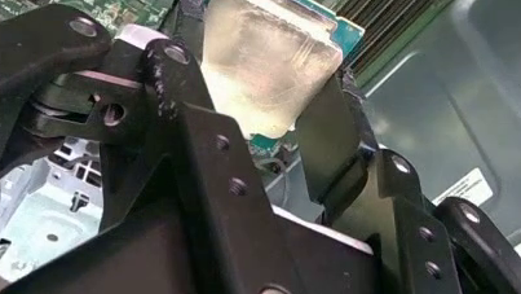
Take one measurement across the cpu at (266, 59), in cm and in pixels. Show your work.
Physical size ~ 4.0 cm
Edge pixels: (203, 23), (318, 90)
Size in the image = sqrt((318 - 203)**2 + (90 - 23)**2) = 133 px
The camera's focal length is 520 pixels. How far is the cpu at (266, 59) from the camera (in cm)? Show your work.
Depth = focal length * physical size / size in the image = 520 * 4.0 / 133 = 15.6 cm
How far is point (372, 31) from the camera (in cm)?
29.1
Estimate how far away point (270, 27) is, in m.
0.141
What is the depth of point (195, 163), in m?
0.079
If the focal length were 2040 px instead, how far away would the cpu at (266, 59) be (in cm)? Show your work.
Depth = focal length * physical size / size in the image = 2040 * 4.0 / 133 = 61.4 cm
